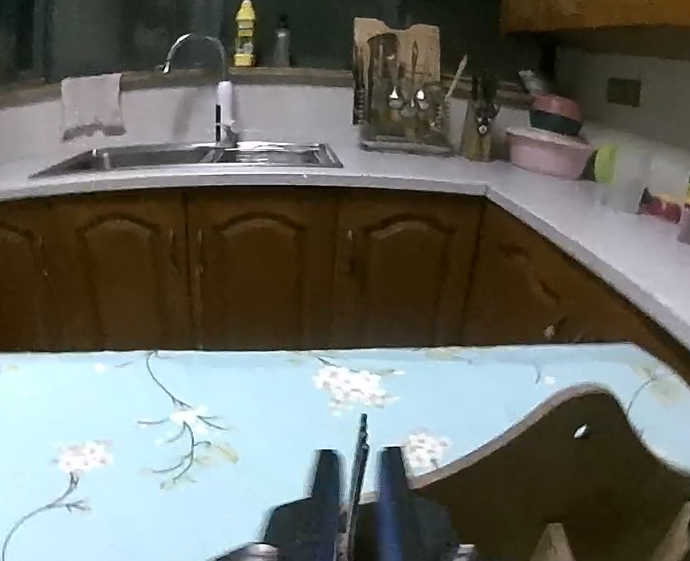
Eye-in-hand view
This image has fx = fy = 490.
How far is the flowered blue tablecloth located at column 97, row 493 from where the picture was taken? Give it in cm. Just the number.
28.8
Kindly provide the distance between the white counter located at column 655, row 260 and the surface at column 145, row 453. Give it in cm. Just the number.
80.6
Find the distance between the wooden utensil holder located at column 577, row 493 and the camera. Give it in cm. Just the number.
13.7
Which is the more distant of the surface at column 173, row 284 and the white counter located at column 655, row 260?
surface at column 173, row 284
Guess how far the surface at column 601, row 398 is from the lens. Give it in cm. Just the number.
12.8
